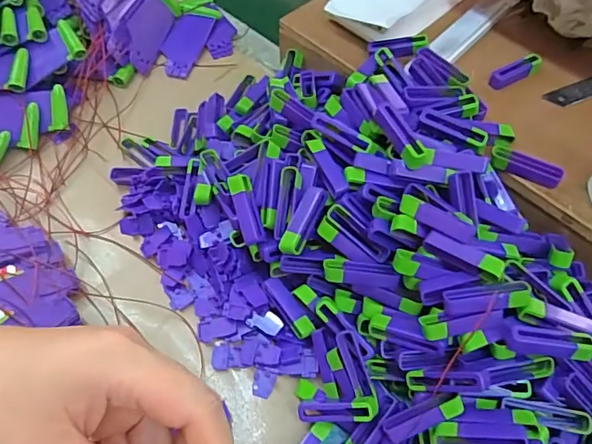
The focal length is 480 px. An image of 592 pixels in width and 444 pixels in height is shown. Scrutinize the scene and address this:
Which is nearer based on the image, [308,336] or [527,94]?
[308,336]

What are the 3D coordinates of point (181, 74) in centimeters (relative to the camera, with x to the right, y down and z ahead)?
(-10.6, -13.7, 45.7)

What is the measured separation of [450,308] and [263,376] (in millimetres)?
126

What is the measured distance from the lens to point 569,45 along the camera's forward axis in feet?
1.285

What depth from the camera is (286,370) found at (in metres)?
0.307

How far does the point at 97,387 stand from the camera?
0.179m

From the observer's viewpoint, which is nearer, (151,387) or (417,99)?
(151,387)

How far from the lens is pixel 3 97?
40.6cm

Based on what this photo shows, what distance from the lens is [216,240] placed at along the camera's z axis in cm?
33.3

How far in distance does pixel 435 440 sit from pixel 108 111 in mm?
369

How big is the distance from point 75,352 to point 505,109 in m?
0.323

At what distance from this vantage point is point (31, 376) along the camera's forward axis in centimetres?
17.8

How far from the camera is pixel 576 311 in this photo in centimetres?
26.9

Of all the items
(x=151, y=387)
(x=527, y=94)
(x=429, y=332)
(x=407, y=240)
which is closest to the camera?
(x=151, y=387)

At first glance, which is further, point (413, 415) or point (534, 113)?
point (534, 113)

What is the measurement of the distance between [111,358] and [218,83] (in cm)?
32.9

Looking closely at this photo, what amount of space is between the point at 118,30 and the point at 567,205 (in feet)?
1.313

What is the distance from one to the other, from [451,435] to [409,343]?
5.3cm

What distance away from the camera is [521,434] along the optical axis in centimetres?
24.1

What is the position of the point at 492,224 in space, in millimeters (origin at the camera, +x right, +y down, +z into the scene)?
(122, 2, 298)

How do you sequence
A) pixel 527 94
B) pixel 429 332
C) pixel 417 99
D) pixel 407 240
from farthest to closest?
1. pixel 527 94
2. pixel 417 99
3. pixel 407 240
4. pixel 429 332

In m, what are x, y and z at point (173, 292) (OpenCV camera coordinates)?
(-0.086, 0.050, 0.336)

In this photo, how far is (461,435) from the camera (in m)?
0.249
